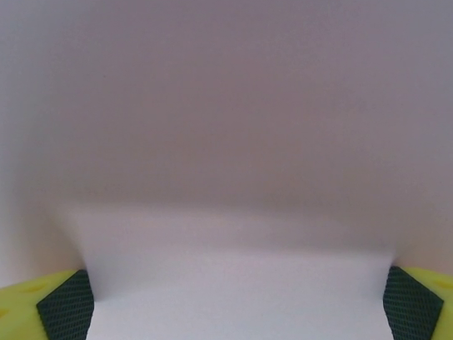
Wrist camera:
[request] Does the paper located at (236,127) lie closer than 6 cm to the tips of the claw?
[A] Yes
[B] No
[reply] [A]
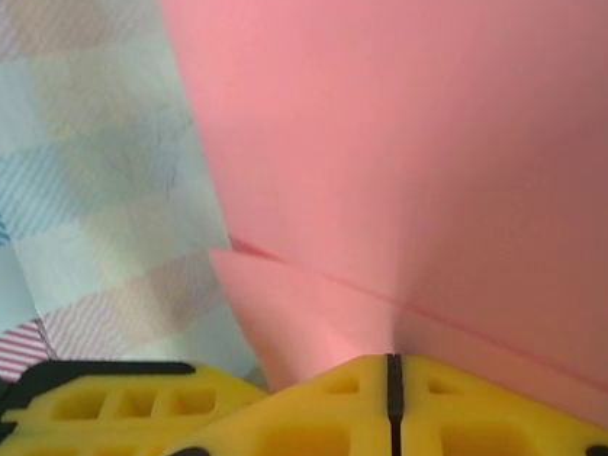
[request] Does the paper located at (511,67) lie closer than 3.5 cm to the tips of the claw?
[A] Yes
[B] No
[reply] [B]
